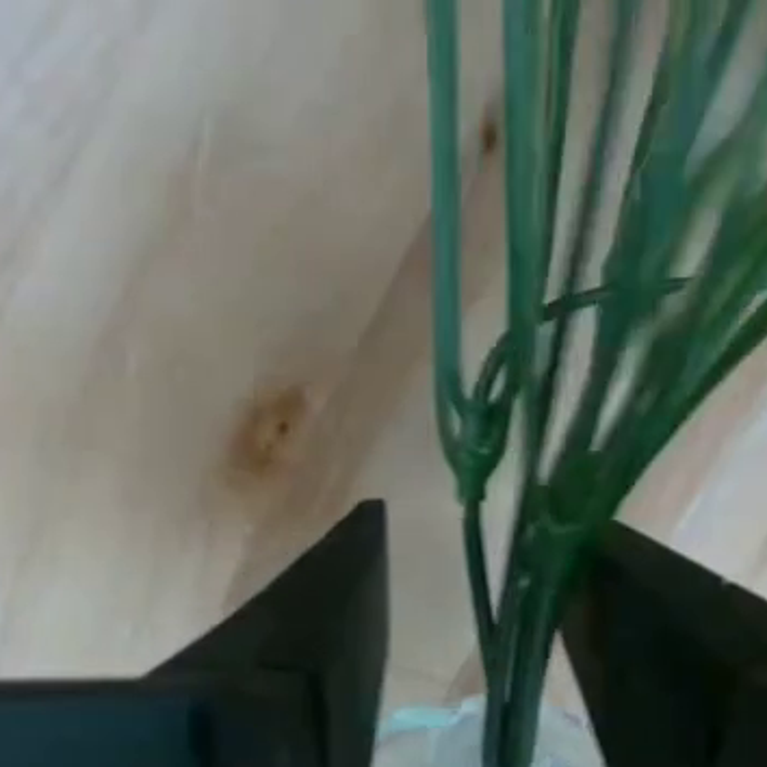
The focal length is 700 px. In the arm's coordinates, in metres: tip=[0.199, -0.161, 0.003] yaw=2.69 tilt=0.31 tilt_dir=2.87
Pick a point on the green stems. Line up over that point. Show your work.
Green stems: at (534, 434)
Where the gripper would land: (440, 494)
Gap right in the image ~ 0.012 m
Gap up in the image ~ 0.012 m
Image right, in the arm's axes = (cos(yaw), sin(yaw)) = (cos(2.69), sin(2.69)) = (-0.900, 0.436)
Image up, in the arm's axes = (-sin(yaw), cos(yaw)) = (-0.436, -0.900)
Move = gap right * image right + gap up * image up = 0.012 * (-0.900, 0.436) + 0.012 * (-0.436, -0.900) = (-0.016, -0.006) m
New position = tip + move = (0.199, -0.161) + (-0.016, -0.006) = (0.183, -0.167) m
Distance to move = sqrt((-0.016)**2 + (-0.006)**2) = 0.017 m
Lined up already (within 0.02 m)? 0.017 < 0.02, so yes
